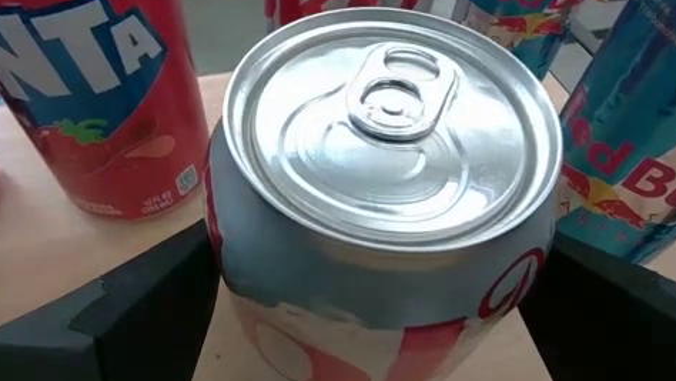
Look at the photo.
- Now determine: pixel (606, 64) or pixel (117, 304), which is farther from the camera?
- pixel (606, 64)
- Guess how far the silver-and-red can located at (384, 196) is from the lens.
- roughly 7.4 centimetres
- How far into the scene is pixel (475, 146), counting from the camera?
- roughly 8.1 centimetres
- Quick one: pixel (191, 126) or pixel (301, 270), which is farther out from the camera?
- pixel (191, 126)
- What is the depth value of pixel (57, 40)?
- roughly 11.8 centimetres
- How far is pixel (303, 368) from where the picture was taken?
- roughly 9.4 centimetres
